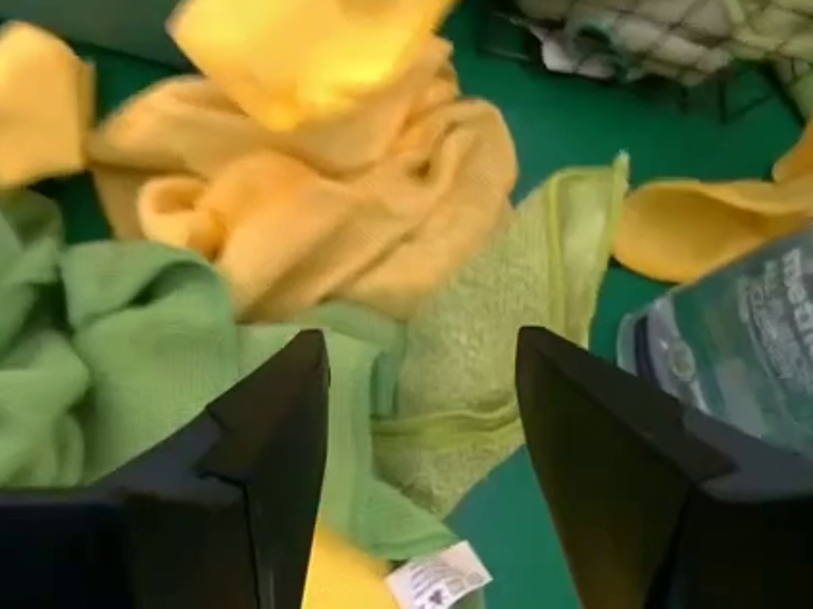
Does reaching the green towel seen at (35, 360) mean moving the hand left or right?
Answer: left
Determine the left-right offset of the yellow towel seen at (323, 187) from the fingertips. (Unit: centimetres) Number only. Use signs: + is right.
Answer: -2
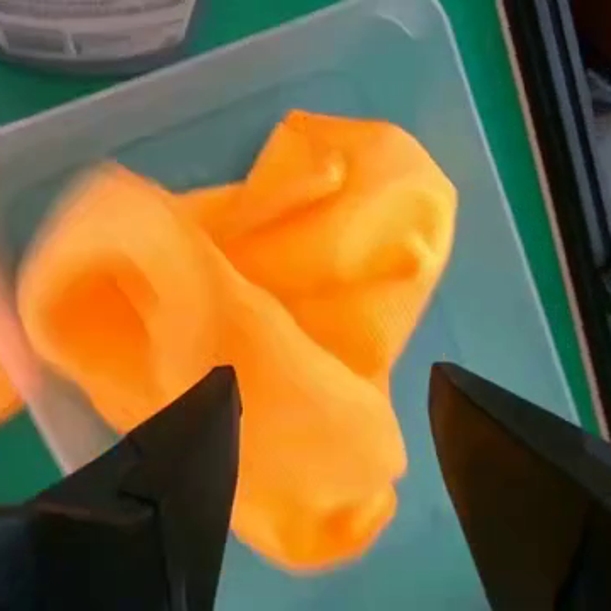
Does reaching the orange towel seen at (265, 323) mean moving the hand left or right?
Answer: left
